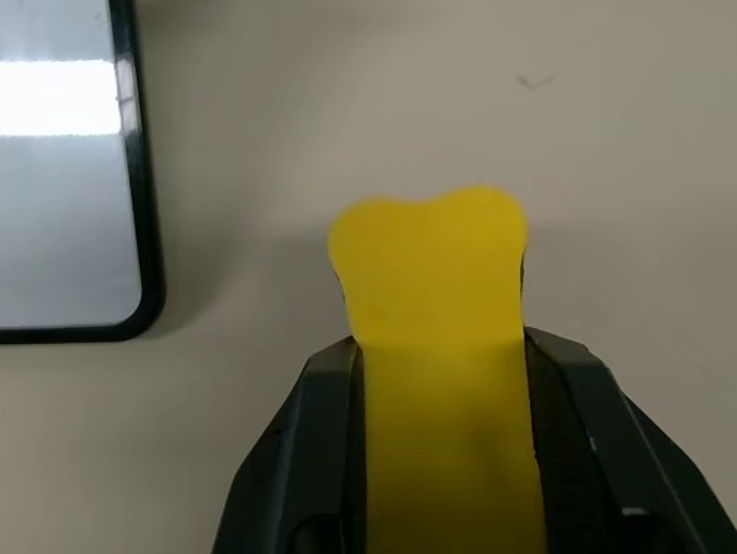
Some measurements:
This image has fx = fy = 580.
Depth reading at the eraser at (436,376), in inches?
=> 3.5 inches
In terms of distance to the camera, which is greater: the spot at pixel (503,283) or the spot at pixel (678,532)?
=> The spot at pixel (503,283)
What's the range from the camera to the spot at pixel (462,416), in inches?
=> 3.4 inches
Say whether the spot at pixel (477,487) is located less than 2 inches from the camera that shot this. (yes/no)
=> No
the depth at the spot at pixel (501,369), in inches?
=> 3.5 inches
